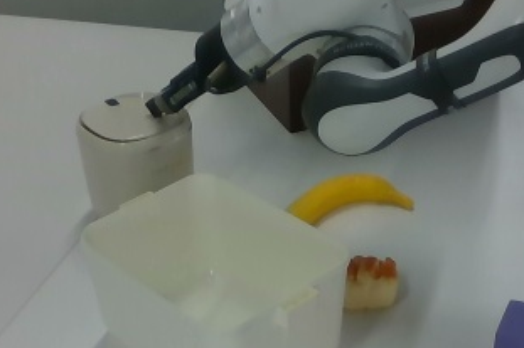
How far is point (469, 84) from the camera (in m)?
0.985
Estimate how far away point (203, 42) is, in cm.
115.5
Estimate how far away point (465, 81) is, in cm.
98.2
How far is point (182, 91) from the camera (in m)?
1.178
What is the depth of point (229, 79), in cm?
115.2
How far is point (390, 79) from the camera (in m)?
1.010
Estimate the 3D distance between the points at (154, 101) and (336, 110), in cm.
30.7
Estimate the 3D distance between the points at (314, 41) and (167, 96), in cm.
19.2
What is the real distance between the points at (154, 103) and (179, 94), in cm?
8.3
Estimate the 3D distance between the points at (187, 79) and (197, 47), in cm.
3.8
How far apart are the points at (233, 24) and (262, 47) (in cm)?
4.4
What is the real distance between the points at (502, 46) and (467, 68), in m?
0.038
